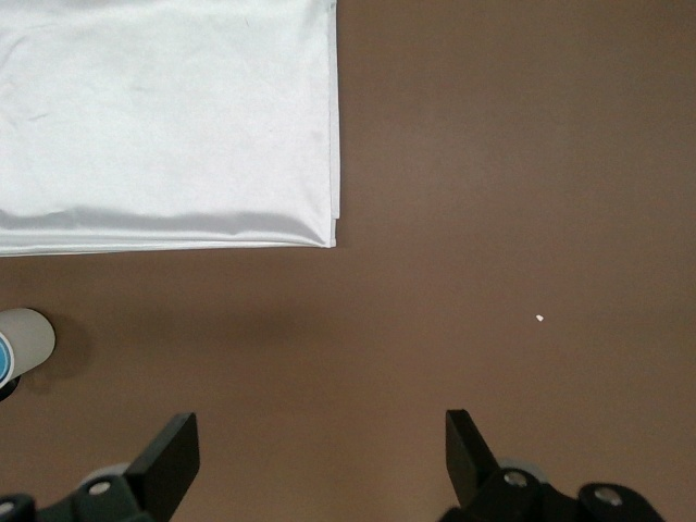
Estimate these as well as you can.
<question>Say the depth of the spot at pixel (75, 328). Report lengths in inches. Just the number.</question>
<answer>23.3</answer>
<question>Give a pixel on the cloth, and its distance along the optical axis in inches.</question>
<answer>(164, 119), 21.9 inches</answer>
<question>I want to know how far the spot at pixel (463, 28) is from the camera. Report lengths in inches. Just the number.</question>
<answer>21.4</answer>
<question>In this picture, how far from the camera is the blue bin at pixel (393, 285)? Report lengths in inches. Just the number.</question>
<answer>not in this picture</answer>
